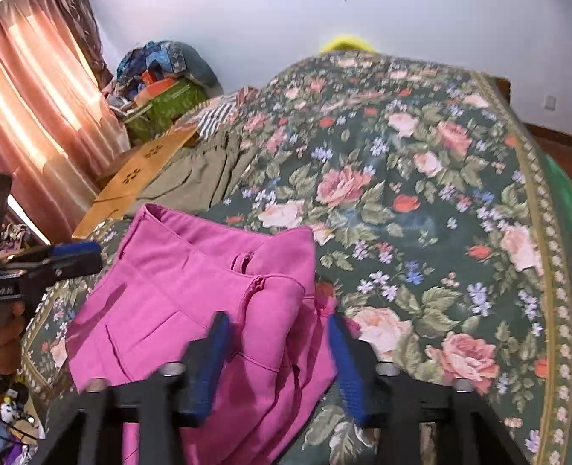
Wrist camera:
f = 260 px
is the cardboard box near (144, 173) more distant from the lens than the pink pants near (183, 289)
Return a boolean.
true
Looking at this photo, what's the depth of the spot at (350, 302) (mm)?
175 millimeters, roughly.
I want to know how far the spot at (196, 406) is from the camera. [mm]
The depth is 58 millimeters.
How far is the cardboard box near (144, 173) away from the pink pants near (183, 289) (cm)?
Close to 71.9 centimeters.
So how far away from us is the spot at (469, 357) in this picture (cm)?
It's about 12.7 centimeters away.
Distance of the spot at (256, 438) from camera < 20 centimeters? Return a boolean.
true
